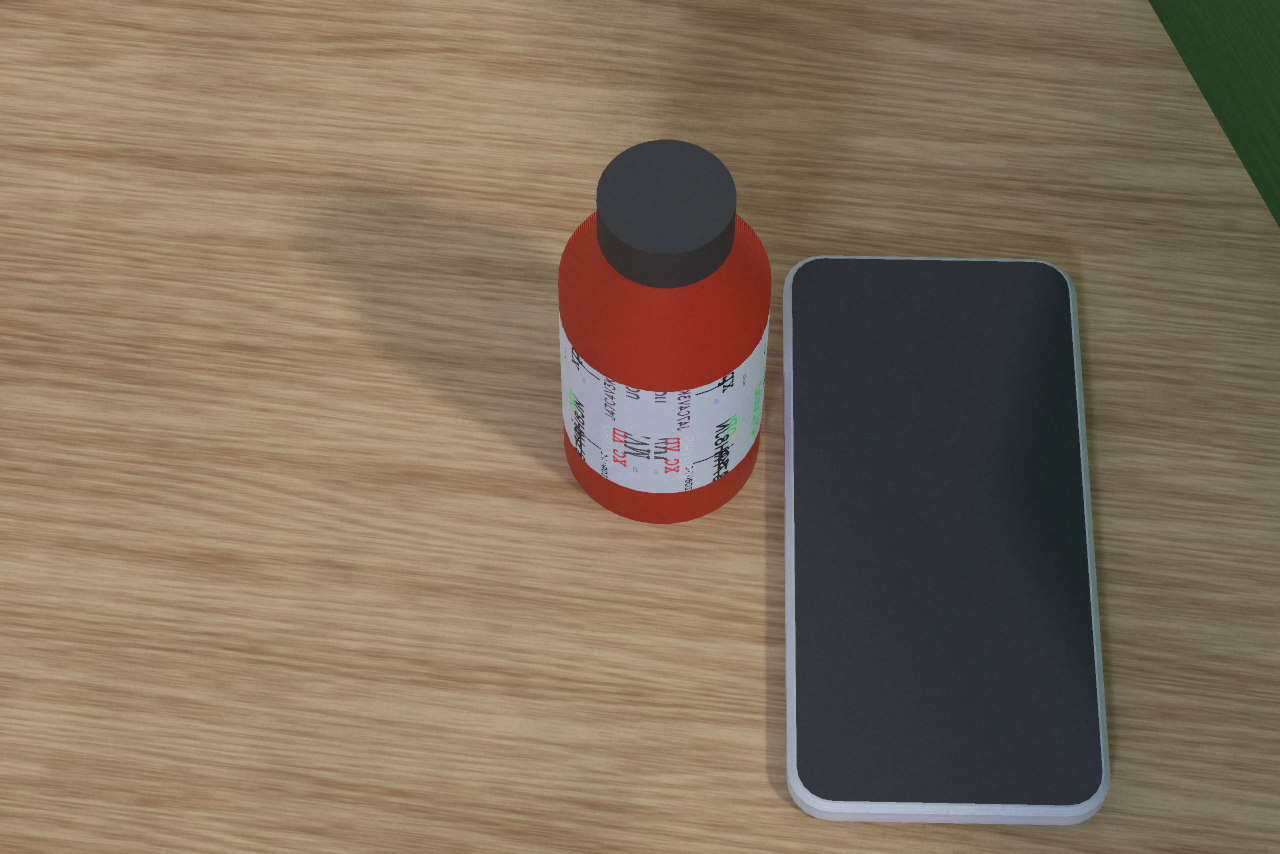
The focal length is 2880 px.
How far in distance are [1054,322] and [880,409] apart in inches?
1.99

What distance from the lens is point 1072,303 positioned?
28.01 inches

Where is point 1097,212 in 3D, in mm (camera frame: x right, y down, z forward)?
(117, -55, 735)

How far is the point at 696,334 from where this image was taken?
0.625 m

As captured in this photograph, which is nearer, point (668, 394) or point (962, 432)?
point (668, 394)

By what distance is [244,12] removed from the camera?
0.768 metres

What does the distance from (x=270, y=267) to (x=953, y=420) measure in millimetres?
176

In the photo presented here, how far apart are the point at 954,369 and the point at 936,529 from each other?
1.77 inches

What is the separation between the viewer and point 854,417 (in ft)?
2.277

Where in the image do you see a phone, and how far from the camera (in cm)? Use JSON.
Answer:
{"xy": [939, 545], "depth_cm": 67.6}

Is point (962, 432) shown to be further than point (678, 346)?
Yes

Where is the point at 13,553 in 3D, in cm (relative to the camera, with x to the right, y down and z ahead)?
(-14.9, 3.0, 68.3)

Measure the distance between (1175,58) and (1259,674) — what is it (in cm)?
18.1

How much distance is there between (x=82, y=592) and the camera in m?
0.678

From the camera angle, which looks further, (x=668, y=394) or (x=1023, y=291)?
(x=1023, y=291)

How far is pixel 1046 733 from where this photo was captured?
651 mm

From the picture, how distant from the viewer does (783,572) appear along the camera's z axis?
68.1 cm

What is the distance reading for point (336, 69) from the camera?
2.487 feet
